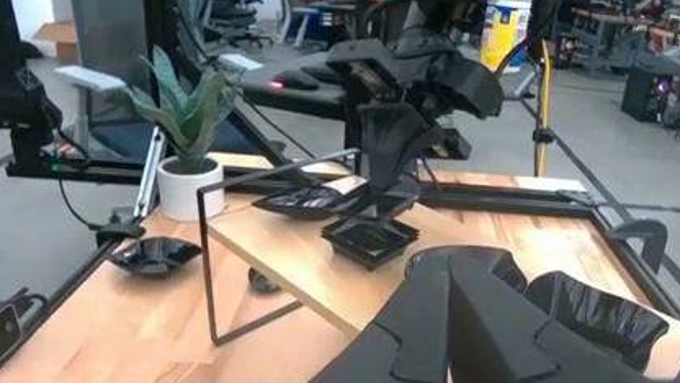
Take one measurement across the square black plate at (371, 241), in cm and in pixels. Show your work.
Actual size ≈ 6.5 cm
Edges: (328, 240), (404, 247)
Size in the image = √((404 − 328)² + (247 − 240)²) = 76 px
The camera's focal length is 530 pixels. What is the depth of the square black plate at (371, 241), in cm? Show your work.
Distance = focal length × actual size ÷ size in the image = 530 × 6.5 ÷ 76 = 45.3 cm
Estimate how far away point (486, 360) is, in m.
0.08
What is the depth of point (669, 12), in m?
4.74
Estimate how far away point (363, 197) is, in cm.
49.9
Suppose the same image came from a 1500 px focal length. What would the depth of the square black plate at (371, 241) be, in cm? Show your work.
Distance = focal length × actual size ÷ size in the image = 1500 × 6.5 ÷ 76 = 128.3 cm
